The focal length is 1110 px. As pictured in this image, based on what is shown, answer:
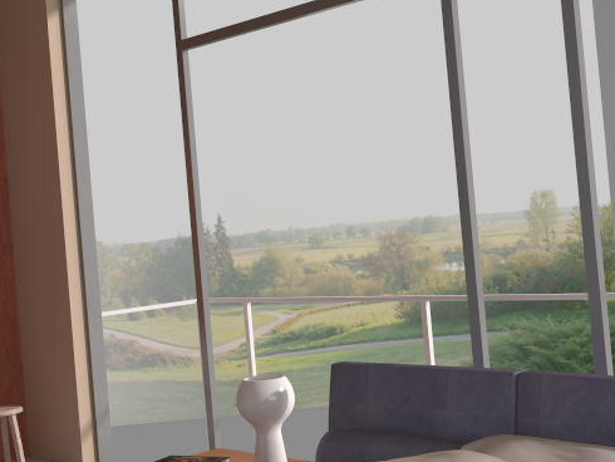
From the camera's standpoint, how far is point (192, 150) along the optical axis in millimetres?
5414

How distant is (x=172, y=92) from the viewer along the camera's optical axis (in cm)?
2292

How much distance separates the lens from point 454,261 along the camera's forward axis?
2329 cm

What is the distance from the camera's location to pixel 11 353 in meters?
6.43

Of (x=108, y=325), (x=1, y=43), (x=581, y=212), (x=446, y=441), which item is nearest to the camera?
(x=446, y=441)

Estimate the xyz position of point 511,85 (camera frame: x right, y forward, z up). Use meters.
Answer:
(4.29, 23.35, 3.05)

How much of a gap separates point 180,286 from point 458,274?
5.79 metres

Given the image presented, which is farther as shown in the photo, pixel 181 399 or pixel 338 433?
pixel 181 399

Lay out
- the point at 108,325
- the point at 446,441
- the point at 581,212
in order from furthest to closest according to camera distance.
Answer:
the point at 108,325, the point at 581,212, the point at 446,441

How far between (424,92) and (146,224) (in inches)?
252

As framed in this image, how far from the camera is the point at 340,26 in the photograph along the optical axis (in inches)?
911

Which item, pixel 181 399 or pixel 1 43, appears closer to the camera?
pixel 1 43

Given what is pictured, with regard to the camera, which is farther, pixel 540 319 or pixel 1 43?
pixel 540 319

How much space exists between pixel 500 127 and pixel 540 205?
6.04 ft

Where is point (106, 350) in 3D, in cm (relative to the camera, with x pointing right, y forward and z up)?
(-412, 2285, -245)

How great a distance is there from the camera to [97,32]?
22811 millimetres

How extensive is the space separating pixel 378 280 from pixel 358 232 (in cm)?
107

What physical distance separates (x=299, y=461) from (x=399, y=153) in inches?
753

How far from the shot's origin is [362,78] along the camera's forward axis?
23.2m

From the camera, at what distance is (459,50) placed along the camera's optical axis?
414 centimetres

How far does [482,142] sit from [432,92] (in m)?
1.49

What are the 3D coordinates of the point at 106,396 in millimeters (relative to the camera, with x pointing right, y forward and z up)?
(-1106, 6141, -905)

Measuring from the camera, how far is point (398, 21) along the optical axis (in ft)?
76.1
